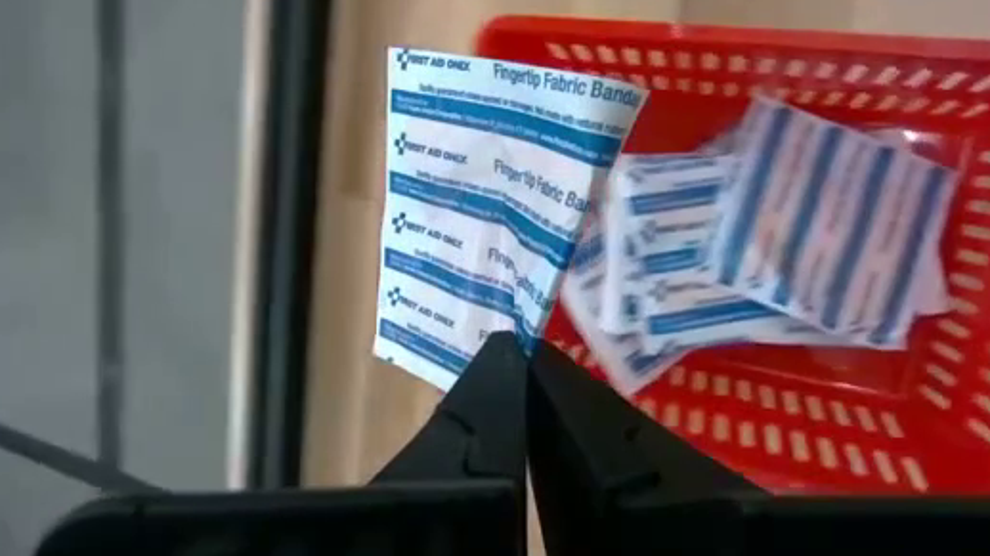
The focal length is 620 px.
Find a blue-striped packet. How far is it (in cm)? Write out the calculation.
Position in the image: (826, 241)
Edges: (733, 191), (934, 265)
Span in pixels = sqrt((934 - 733)**2 + (265 - 191)**2) = 214 px
True span ~ 5.8 cm
Depth = focal length * true span / span in pixels = 620 * 5.8 / 214 = 16.8 cm
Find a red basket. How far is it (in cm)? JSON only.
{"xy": [946, 415], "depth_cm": 17.2}
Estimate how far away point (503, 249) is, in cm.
10.8
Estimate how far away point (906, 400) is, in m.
0.186
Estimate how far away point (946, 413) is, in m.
0.172
